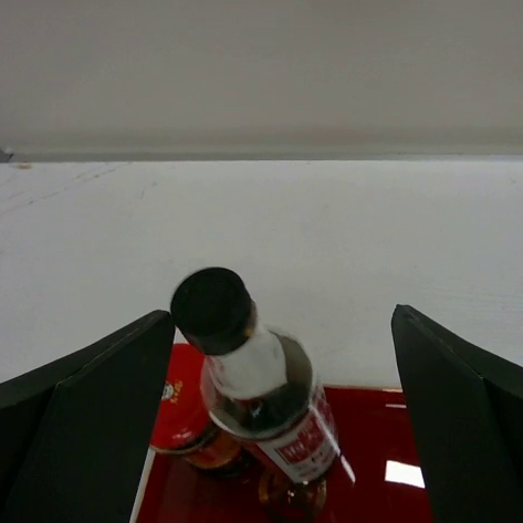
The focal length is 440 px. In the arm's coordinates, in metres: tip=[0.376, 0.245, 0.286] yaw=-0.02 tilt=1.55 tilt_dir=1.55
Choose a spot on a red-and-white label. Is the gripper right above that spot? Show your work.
Red-and-white label: at (305, 451)
Spot straight below the gripper: (349, 485)
Gap right in the picture: about -0.017 m
Gap up in the picture: about -0.002 m
Picture right, in the arm's axes = (cos(yaw), sin(yaw)) = (cos(-0.02), sin(-0.02)) = (1.000, -0.020)
Picture up, in the arm's axes = (-sin(yaw), cos(yaw)) = (0.020, 1.000)
Move = gap right * picture right + gap up * picture up = -0.017 * (1.000, -0.020) + (-0.002) * (0.020, 1.000) = (-0.017, -0.002) m
Goal = tip + move = (0.376, 0.245) + (-0.017, -0.002) = (0.359, 0.243) m
Distance to move = sqrt((-0.017)^2 + (-0.002)^2) = 0.017 m
Lined up (within 0.02 m)? 0.017 < 0.02, so yes
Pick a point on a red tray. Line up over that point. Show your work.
Red tray: at (374, 484)
Spot straight below the gripper: (349, 485)
Gap right in the picture: about 0.020 m
Gap up in the picture: about -0.001 m
Picture right, in the arm's axes = (cos(yaw), sin(yaw)) = (cos(-0.02), sin(-0.02)) = (1.000, -0.020)
Picture up, in the arm's axes = (-sin(yaw), cos(yaw)) = (0.020, 1.000)
Move = gap right * picture right + gap up * picture up = 0.020 * (1.000, -0.020) + (-0.001) * (0.020, 1.000) = (0.020, -0.001) m
Goal = tip + move = (0.376, 0.245) + (0.020, -0.001) = (0.396, 0.244) m
Distance to move = sqrt(0.020^2 + (-0.001)^2) = 0.02002 m
Lined up before the move (within 0.02 m)? 0.02002 >= 0.02, so no
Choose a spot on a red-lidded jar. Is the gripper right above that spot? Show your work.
Red-lidded jar: at (185, 431)
Spot straight below the gripper: (349, 485)
Gap right in the picture: about -0.084 m
Gap up in the picture: about 0.005 m
Picture right, in the arm's axes = (cos(yaw), sin(yaw)) = (cos(-0.02), sin(-0.02)) = (1.000, -0.020)
Picture up, in the arm's axes = (-sin(yaw), cos(yaw)) = (0.020, 1.000)
Move = gap right * picture right + gap up * picture up = -0.084 * (1.000, -0.020) + 0.005 * (0.020, 1.000) = (-0.084, 0.007) m
Goal = tip + move = (0.376, 0.245) + (-0.084, 0.007) = (0.292, 0.252) m
Distance to move = sqrt((-0.084)^2 + 0.007^2) = 0.084 m
Lined up (within 0.02 m)? 0.084 >= 0.02, so no
